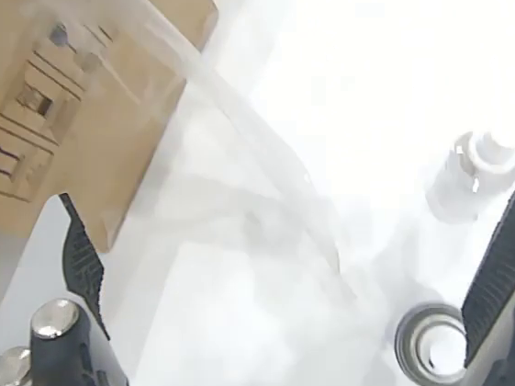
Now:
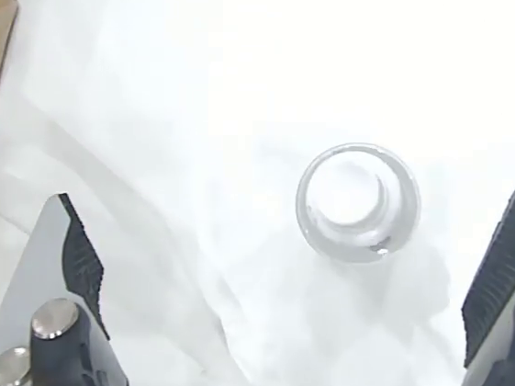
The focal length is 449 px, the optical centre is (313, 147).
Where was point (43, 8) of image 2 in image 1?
[237, 19]
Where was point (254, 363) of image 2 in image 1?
[359, 284]
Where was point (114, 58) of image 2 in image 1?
[286, 62]
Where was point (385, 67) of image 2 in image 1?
[477, 102]
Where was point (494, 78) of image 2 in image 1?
out of view
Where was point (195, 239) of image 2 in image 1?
[328, 193]
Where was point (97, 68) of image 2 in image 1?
[273, 66]
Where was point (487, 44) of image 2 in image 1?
out of view
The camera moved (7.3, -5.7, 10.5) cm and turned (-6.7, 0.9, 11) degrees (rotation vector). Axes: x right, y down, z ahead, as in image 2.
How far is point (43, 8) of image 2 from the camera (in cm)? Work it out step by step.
In image 1: (237, 19)
Lens distortion: too large to triangulate
Estimated depth ~ 28.3 cm
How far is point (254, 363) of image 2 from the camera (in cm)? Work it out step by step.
In image 1: (359, 284)
Lens distortion: small
Corrected for the turn = (359, 284) rotated by (6.7, -0.9, -11) degrees = (370, 218)
Parallax in y = 218 - 363 = -145 px
Pixels from centre = 218 - 147 = 71 px
Depth = (focal length * move down - pixels from centre * move ahead) / parallax = (449 * (-5.7) - 71 * 10.5) / (-145) = (-2559.3 - 745.5) / (-145) = -3304.8 / (-145) = 22.8 cm
